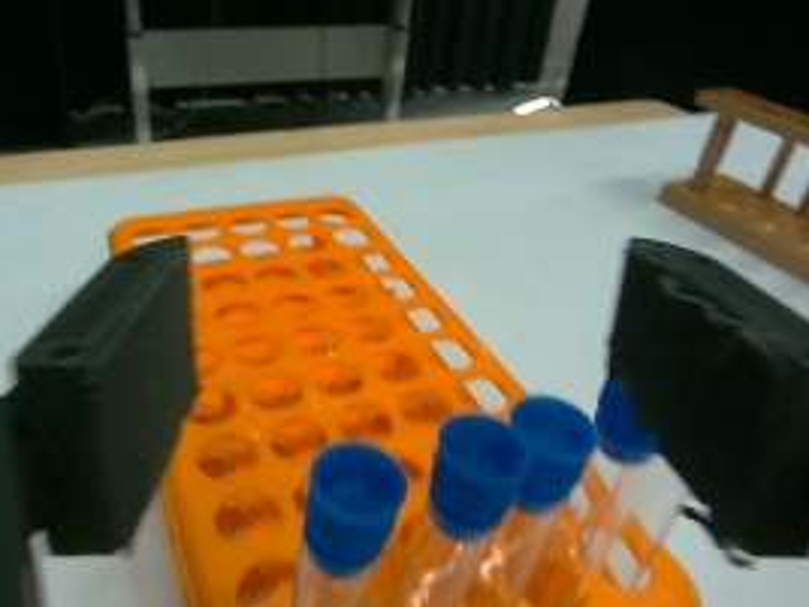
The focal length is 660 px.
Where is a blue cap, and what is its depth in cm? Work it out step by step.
Pixel: (553, 427)
Edges: (551, 401), (559, 500)
Apparent size = √((559 − 551)² + (500 − 401)²) = 99 px
True size ≈ 1.8 cm
Distance from the camera = focal length × true size / apparent size = 660 × 1.8 / 99 = 12.0 cm
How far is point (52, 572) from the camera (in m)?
0.210
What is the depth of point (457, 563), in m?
0.128
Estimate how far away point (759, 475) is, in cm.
6.9
